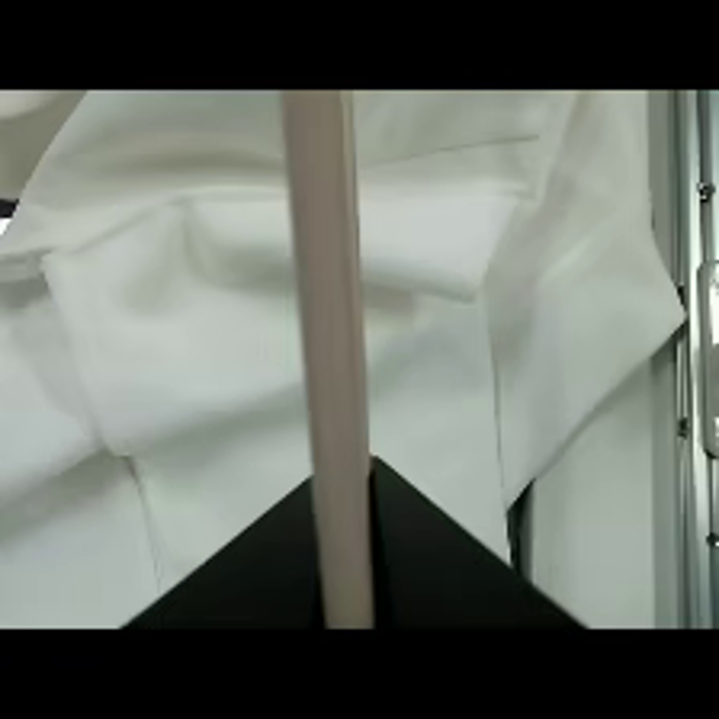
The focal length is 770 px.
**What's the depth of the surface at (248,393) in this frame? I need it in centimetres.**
Around 36.1 cm.

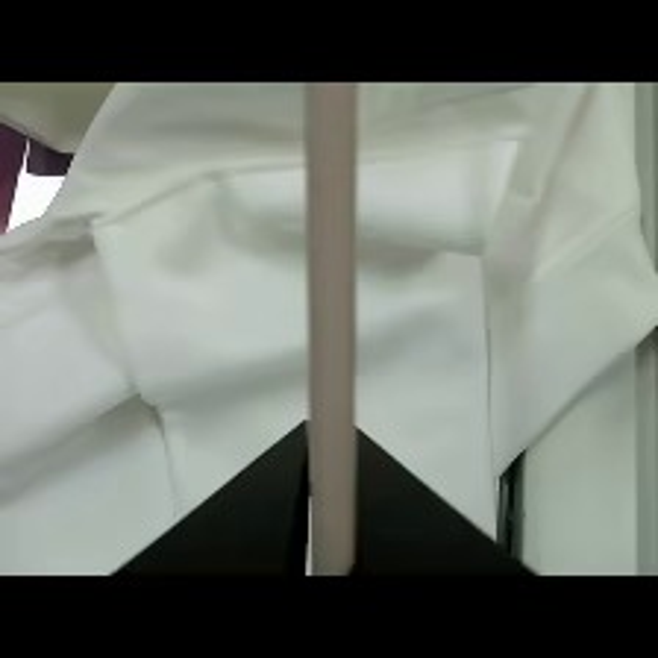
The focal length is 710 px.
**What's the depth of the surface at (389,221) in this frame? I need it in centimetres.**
Around 38.0 cm.

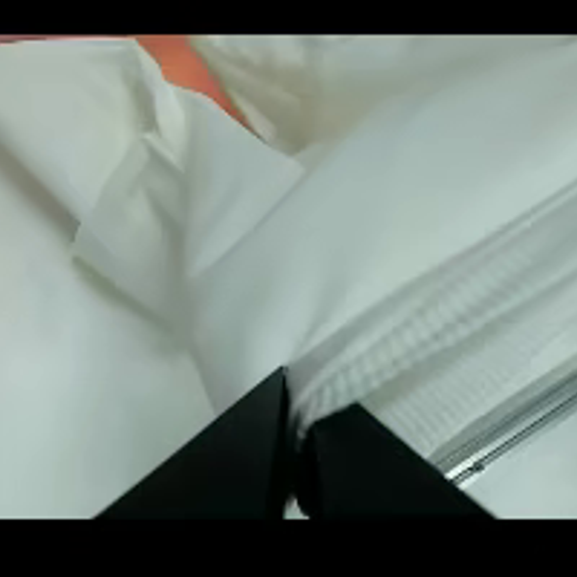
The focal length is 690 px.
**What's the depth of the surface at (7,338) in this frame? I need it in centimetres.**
Around 38.2 cm.

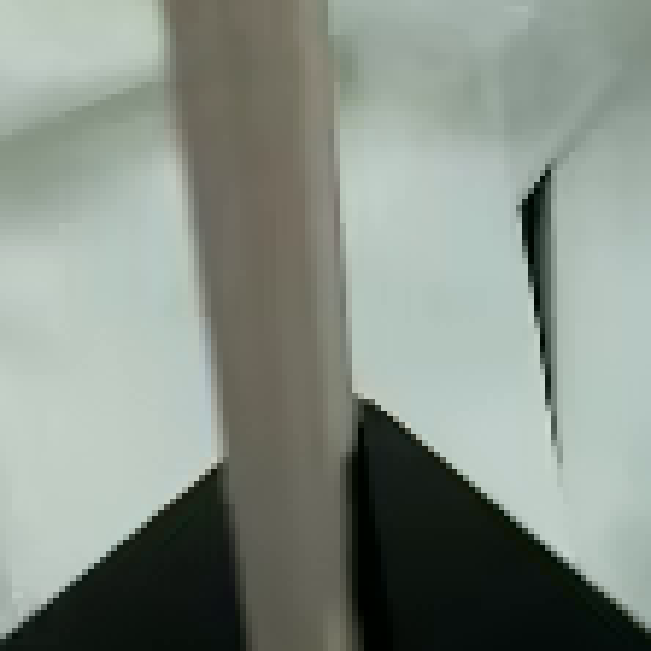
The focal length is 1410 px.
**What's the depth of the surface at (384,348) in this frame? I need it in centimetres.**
Around 39.7 cm.

